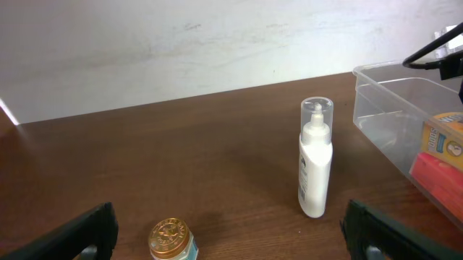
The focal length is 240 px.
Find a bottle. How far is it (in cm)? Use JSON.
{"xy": [315, 146], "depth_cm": 22.5}
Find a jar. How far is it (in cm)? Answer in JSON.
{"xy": [171, 239], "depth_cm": 22.0}
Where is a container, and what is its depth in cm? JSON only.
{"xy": [402, 110], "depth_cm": 29.0}
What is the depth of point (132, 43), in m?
0.551
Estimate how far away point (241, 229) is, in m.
0.277
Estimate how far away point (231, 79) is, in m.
0.614
